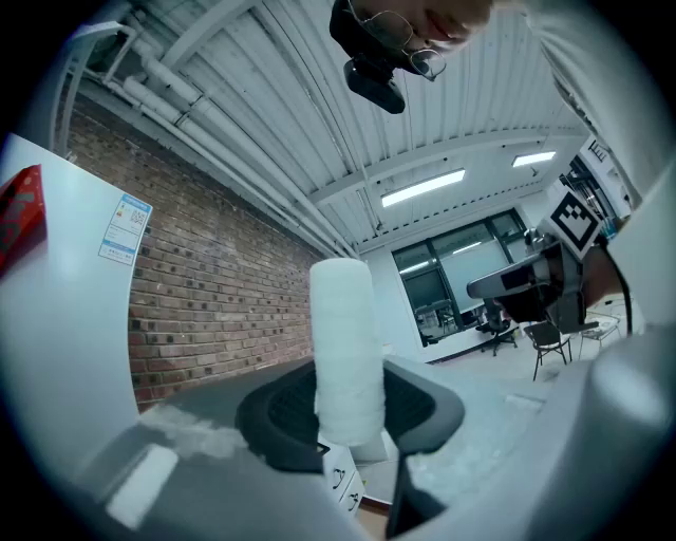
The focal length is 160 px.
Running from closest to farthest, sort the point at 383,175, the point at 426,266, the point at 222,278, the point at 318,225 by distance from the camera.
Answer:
the point at 222,278
the point at 383,175
the point at 318,225
the point at 426,266

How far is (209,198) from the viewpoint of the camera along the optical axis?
927 mm

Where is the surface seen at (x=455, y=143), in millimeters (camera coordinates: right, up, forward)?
(1359, 1556, 1327)

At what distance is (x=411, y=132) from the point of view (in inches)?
51.45

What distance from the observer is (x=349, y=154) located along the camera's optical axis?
4.902ft

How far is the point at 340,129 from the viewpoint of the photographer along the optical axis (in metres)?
1.21

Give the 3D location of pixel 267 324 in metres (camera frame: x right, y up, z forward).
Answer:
(-0.560, -0.390, 1.122)

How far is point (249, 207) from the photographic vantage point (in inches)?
52.81

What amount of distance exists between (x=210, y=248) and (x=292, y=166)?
1203mm

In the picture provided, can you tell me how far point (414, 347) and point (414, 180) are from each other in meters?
2.87

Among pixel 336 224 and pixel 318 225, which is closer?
pixel 318 225

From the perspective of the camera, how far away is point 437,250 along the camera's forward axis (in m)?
3.16

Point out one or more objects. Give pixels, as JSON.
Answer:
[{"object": "cylinder", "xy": [345, 339]}]

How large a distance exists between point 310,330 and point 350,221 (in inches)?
74.35

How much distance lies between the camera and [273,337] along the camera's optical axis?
1.12 metres

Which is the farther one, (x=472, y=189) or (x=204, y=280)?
(x=472, y=189)

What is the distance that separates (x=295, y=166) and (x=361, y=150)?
0.75 m

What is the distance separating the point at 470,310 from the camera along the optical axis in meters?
2.65
